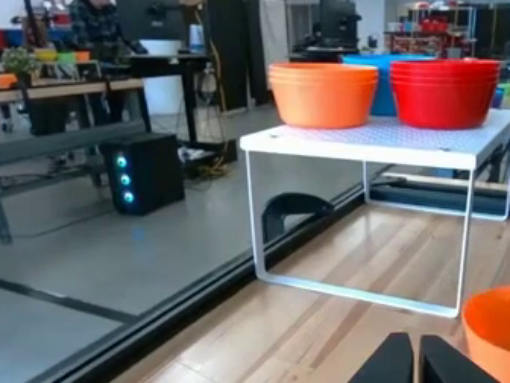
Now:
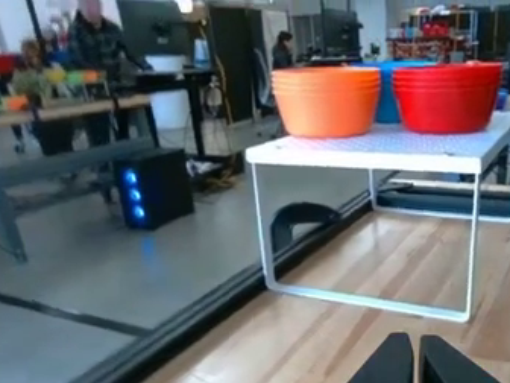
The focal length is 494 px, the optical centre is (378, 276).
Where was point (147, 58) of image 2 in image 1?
[142, 41]
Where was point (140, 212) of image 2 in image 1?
[130, 196]
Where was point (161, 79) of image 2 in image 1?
[155, 63]
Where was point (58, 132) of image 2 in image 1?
[51, 114]
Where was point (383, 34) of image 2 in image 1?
[381, 27]
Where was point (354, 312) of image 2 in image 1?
[344, 304]
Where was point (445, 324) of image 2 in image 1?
[435, 320]
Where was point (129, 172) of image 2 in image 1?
[120, 156]
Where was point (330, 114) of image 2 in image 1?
[325, 105]
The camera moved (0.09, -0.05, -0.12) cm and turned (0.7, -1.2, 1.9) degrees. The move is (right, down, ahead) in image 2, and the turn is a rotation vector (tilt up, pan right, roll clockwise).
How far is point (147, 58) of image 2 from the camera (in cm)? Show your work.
Same point in image 1: (142, 41)
Lens distortion: small
With the camera's turn undone = (142, 41) rotated by (-0.7, 1.2, -1.9) degrees = (148, 58)
Shift in x = 148 - 147 = 1 px, too small to triangulate
Depth ≈ 330.6 cm
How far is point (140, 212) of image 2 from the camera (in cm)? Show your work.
Same point in image 1: (130, 196)
Lens distortion: small
With the camera's turn undone = (130, 196) rotated by (-0.7, 1.2, -1.9) degrees = (141, 211)
Shift in x = 141 - 140 = 1 px, too small to triangulate
Depth ≈ 299.3 cm
